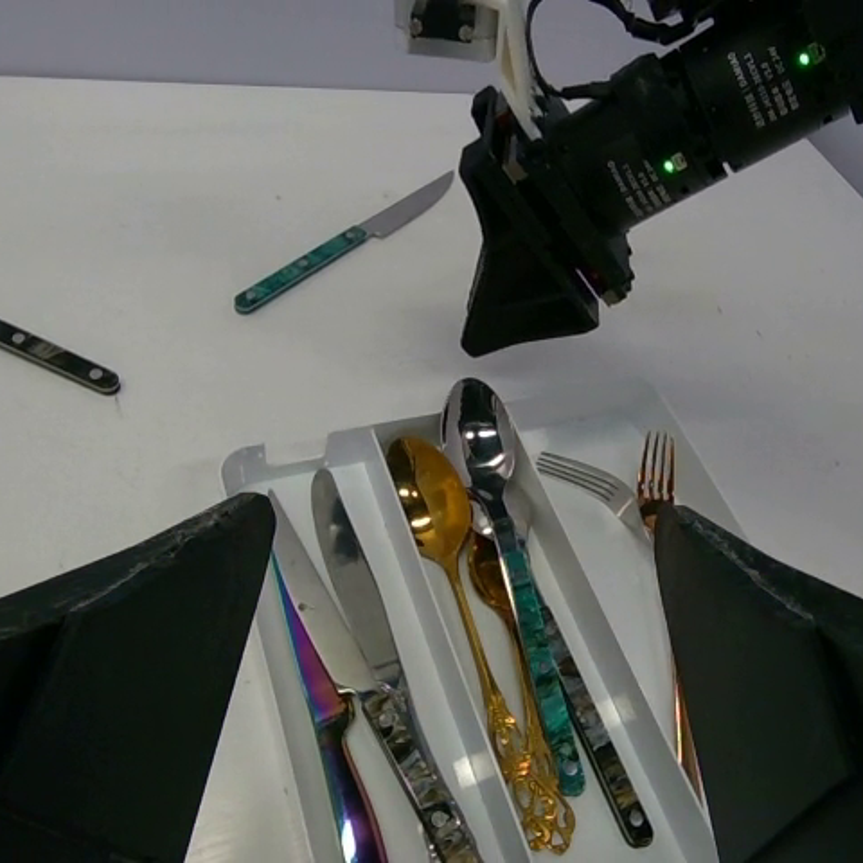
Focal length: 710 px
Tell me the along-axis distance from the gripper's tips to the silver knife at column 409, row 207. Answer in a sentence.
Moving straight along its axis, the tool tip reaches the level of the silver knife at column 409, row 207 after 39.5cm.

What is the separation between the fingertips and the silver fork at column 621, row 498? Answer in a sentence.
The distance separating the silver fork at column 621, row 498 from the fingertips is 28.3cm.

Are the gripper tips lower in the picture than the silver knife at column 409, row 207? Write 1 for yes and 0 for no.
1.

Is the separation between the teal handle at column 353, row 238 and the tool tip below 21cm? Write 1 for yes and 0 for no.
0

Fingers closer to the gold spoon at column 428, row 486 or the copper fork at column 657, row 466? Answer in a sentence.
Of the copper fork at column 657, row 466 and the gold spoon at column 428, row 486, the fingers are closer to the gold spoon.

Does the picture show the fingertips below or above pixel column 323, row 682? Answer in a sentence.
The fingertips appear above pixel column 323, row 682 in the picture.

